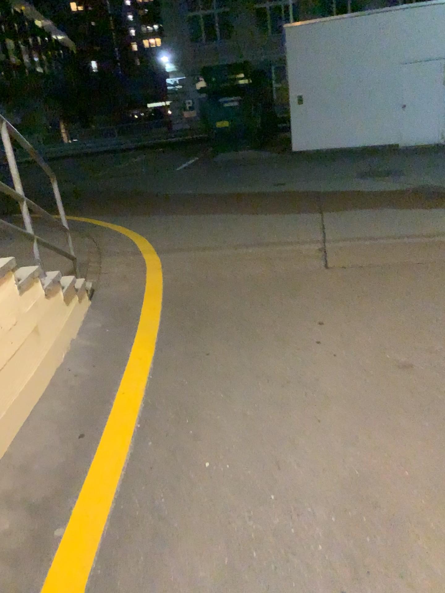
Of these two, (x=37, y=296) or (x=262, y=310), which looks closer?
(x=37, y=296)

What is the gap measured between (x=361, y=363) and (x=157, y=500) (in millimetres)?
1362

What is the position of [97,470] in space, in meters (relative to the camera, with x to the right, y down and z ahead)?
(-0.54, 0.78, 2.13)

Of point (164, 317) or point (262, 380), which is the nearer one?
point (262, 380)

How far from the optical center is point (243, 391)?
8.50 feet

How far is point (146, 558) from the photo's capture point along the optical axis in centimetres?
169

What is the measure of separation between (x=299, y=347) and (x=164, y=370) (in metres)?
0.82

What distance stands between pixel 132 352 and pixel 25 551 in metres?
1.51

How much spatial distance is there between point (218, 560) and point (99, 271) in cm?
364

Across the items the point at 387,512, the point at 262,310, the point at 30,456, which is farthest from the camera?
the point at 262,310

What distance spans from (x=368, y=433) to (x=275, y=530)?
0.67 m

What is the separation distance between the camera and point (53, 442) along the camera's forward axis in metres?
2.34

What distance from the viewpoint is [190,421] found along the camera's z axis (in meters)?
2.39

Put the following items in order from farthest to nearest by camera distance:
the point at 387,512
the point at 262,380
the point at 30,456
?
the point at 262,380 > the point at 30,456 > the point at 387,512

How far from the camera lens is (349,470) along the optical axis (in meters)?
1.97

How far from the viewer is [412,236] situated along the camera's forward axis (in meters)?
4.85

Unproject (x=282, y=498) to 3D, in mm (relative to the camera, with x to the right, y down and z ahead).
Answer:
(233, 792, 1871)

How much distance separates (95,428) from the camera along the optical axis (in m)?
2.42

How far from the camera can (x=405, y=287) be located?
144 inches

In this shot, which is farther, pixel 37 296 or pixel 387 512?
pixel 37 296

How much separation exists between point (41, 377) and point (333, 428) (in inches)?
63.1

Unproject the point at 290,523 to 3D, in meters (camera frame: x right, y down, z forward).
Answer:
(0.24, 0.84, 1.76)

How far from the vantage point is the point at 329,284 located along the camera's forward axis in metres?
3.88
